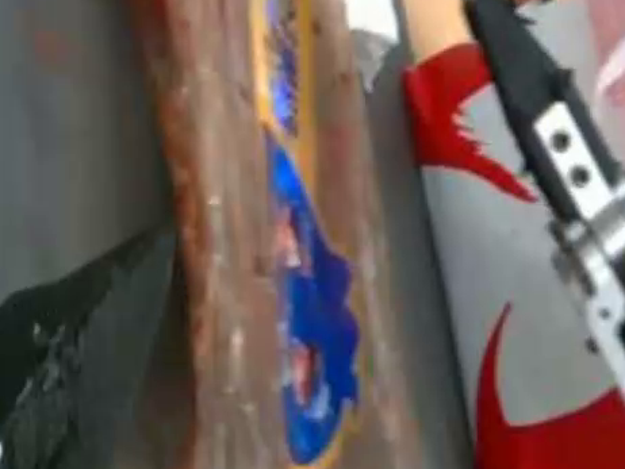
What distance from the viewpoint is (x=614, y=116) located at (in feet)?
1.11

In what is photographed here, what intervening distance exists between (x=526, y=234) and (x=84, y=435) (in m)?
0.33

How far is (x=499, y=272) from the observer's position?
38.8 centimetres

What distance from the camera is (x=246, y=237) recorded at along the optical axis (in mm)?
146

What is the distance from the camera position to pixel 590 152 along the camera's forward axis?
0.617 ft

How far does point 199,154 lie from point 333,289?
5.1 centimetres

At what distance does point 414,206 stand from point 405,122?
0.188 feet

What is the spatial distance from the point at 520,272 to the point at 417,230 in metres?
0.06

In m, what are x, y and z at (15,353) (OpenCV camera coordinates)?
(-0.039, 0.012, 0.090)

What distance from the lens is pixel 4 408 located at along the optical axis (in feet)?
0.27

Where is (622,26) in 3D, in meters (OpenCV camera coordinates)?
(0.173, -0.087, 0.353)

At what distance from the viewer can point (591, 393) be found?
33.8cm

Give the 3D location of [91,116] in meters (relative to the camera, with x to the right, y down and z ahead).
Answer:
(-0.054, -0.022, 0.168)

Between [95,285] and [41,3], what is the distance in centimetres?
8.1

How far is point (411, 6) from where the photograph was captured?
1.848ft

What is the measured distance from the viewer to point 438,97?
0.45 meters

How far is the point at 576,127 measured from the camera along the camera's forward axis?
188 mm
